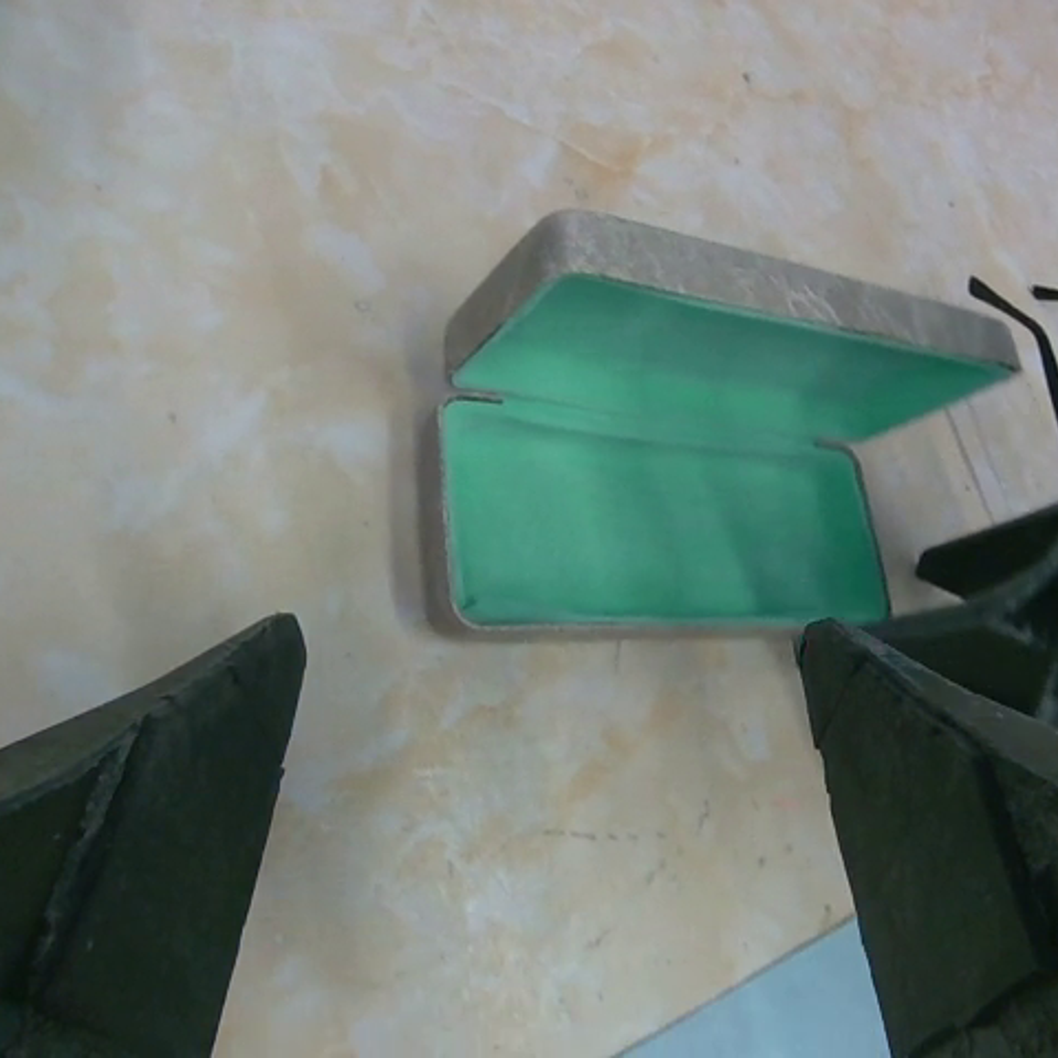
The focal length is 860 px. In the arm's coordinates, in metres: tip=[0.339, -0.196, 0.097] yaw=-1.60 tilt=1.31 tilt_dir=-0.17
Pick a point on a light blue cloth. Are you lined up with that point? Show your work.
Light blue cloth: at (812, 1003)
Where the gripper would land, going straight down: (407, 720)
Offset right in the image ≈ 0.131 m
Offset up in the image ≈ -0.070 m
Image right, in the arm's axes = (cos(yaw), sin(yaw)) = (cos(-1.60), sin(-1.60)) = (-0.029, -1.000)
Image up, in the arm's axes = (-sin(yaw), cos(yaw)) = (1.000, -0.029)
Move = offset right · image right + offset up · image up = 0.131 · (-0.029, -1.000) + (-0.070) · (1.000, -0.029) = (-0.074, -0.129) m
Goal = tip + move = (0.339, -0.196) + (-0.074, -0.129) = (0.265, -0.325) m
Length of the move = √((-0.074)² + (-0.129)²) = 0.149 m
Lined up (within 0.02 m)? 0.149 ≥ 0.02, so no
